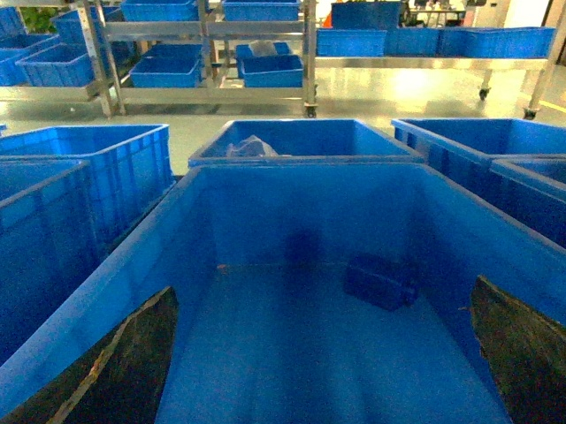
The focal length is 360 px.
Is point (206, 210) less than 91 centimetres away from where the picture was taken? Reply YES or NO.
YES
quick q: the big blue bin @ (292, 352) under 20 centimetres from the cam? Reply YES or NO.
NO
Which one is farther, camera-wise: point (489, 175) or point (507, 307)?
point (489, 175)
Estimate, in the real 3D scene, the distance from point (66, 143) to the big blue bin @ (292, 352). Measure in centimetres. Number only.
89
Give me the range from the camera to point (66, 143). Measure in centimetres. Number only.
94
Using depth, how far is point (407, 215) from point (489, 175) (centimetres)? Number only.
13
